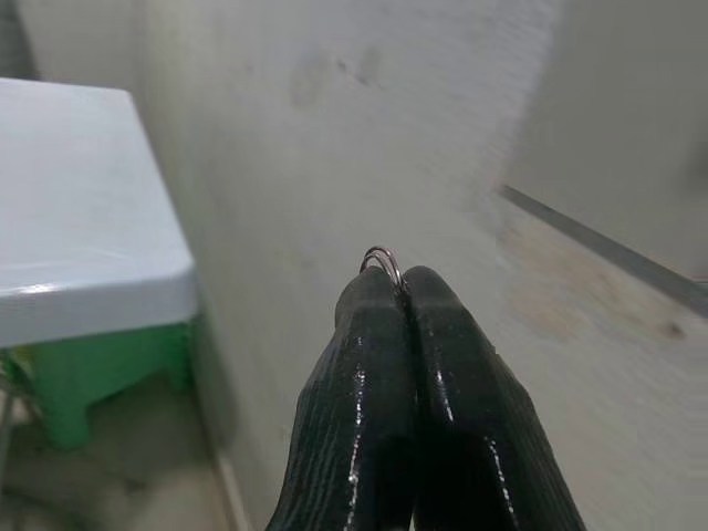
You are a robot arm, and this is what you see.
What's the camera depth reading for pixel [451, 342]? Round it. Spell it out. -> seven centimetres
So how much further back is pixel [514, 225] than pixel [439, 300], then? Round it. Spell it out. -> thirteen centimetres
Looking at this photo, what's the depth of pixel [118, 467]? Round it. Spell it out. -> ninety-one centimetres
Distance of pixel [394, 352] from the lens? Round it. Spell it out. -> seven centimetres
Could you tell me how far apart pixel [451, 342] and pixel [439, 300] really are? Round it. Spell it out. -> one centimetre
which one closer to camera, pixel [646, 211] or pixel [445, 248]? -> pixel [646, 211]
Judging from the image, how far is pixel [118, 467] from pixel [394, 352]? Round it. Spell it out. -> one hundred six centimetres
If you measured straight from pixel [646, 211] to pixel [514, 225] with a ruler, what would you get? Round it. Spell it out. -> six centimetres
